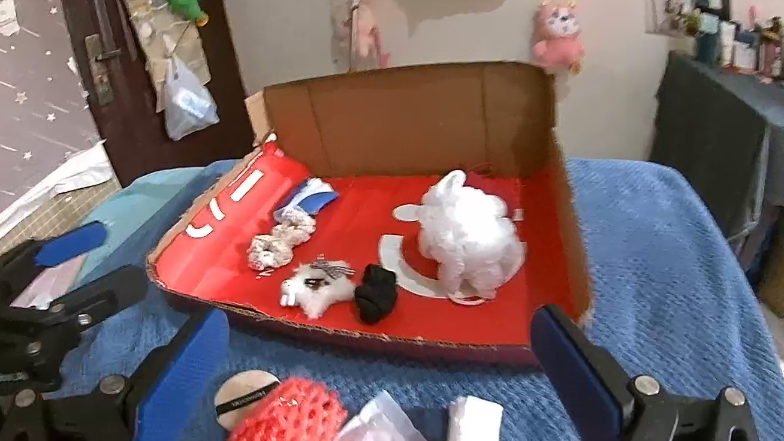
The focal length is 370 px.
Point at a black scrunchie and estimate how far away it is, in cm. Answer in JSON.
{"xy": [376, 293], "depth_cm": 26.5}
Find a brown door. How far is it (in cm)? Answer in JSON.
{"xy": [112, 11], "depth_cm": 94.6}
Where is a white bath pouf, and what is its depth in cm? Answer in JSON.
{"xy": [470, 239], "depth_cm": 25.2}
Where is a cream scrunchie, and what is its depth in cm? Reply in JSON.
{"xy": [282, 242], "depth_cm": 35.5}
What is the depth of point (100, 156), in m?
0.966
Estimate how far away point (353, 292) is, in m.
0.295
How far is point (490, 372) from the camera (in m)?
0.221
